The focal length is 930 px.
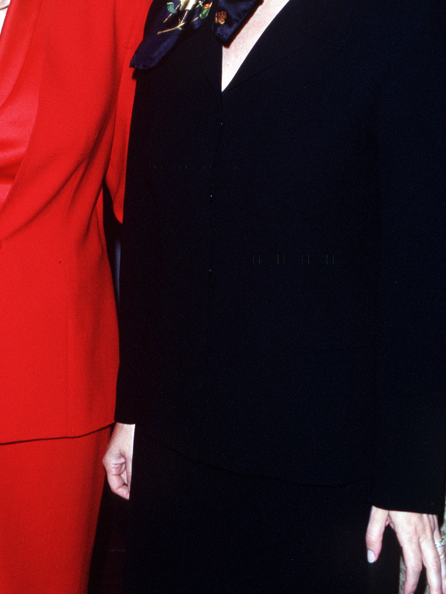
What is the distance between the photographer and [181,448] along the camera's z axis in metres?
1.50

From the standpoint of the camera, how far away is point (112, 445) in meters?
1.70

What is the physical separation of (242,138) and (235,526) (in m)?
0.61

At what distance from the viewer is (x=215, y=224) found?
142 cm

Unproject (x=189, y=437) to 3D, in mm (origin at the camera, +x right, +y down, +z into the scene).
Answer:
(-54, 219, 1487)

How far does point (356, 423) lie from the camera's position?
1408 mm

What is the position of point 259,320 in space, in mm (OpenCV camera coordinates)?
(54, 35, 1410)

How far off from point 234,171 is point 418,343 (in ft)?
1.19

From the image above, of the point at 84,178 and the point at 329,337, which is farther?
the point at 84,178

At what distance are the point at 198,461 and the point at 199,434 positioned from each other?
72 millimetres

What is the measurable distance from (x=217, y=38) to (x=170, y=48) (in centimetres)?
8

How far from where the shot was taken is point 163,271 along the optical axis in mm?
1509

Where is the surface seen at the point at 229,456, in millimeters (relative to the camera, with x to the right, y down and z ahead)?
(8, 242, 1456)

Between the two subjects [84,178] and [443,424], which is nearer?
[443,424]

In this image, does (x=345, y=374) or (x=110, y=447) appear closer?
(x=345, y=374)

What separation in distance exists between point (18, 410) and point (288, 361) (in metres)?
0.50

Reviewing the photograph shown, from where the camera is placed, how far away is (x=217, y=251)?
1.42 metres

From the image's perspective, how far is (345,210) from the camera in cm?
136

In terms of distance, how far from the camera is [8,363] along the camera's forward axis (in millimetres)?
1582

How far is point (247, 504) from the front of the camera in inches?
59.0

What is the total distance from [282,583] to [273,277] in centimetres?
49
